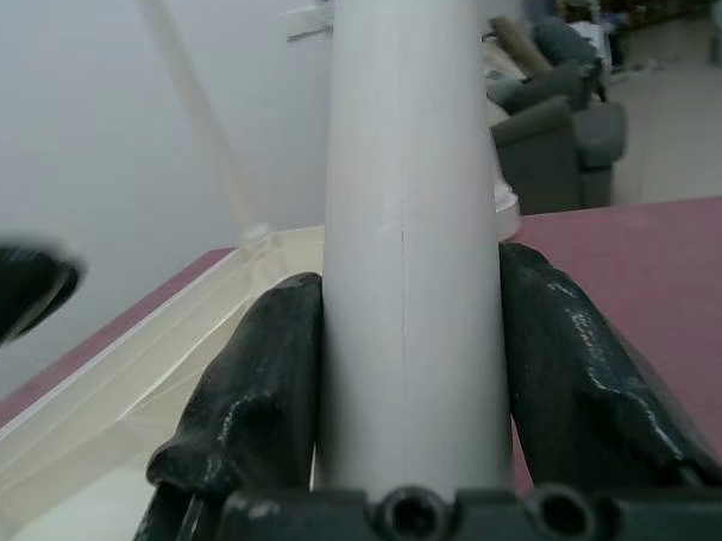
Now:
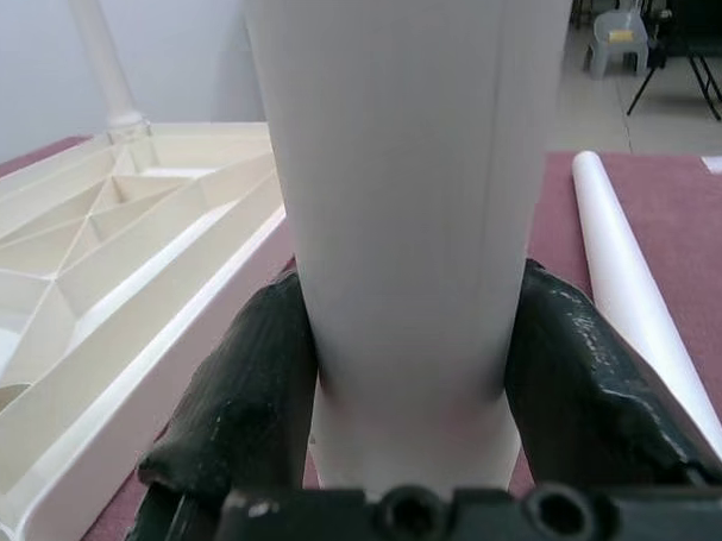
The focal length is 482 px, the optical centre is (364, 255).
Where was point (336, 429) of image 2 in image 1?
moved
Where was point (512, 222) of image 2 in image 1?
moved
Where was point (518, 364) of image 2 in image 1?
on the gripper
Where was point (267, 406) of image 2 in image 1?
on the gripper
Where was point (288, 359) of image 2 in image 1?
on the gripper
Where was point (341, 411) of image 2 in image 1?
moved
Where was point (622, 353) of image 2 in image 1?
on the gripper
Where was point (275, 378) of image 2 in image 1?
on the gripper
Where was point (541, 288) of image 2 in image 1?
on the gripper
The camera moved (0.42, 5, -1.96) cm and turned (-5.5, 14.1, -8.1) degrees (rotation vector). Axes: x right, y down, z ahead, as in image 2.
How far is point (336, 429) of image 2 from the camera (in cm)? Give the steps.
In image 1: it moved, so can't triangulate
Depth ≈ 9.0 cm
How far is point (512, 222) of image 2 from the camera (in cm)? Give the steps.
In image 1: it moved, so can't triangulate
Depth ≈ 6.3 cm
